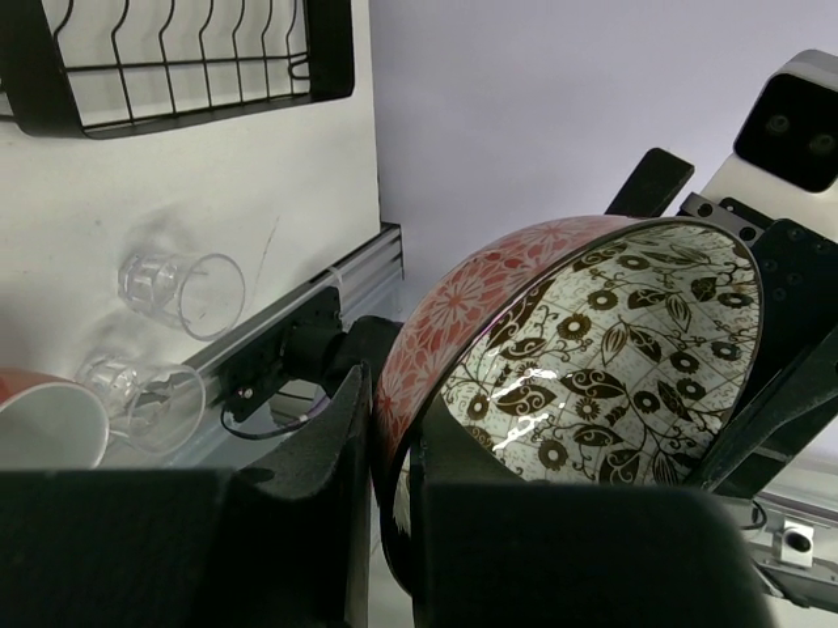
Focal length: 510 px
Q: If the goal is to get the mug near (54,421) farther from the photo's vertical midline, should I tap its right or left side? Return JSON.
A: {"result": "right"}
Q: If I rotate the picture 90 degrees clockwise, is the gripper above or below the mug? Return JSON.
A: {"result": "below"}
